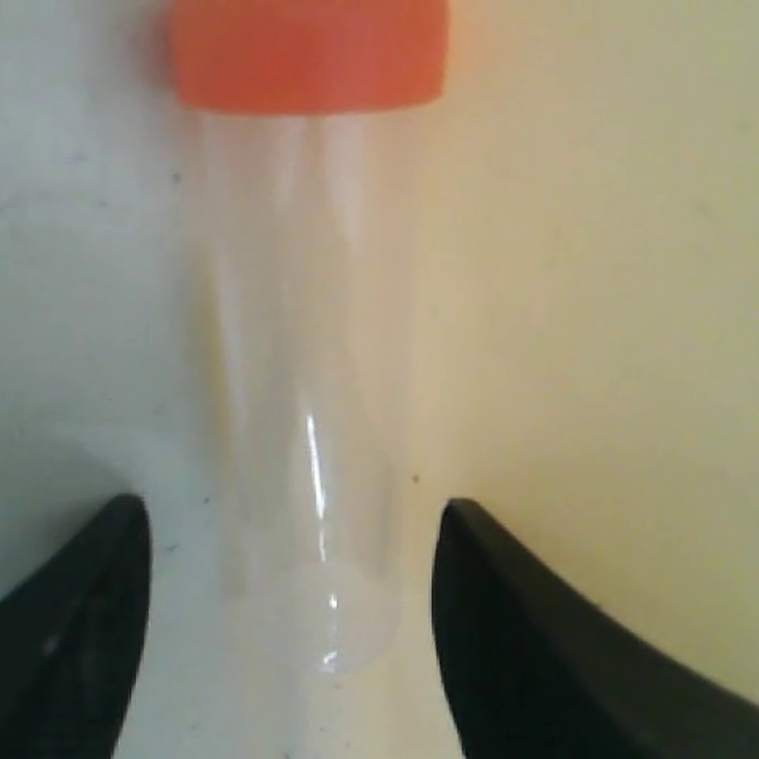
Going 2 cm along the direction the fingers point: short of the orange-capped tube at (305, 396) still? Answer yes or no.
no
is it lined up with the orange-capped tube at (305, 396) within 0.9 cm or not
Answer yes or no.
no
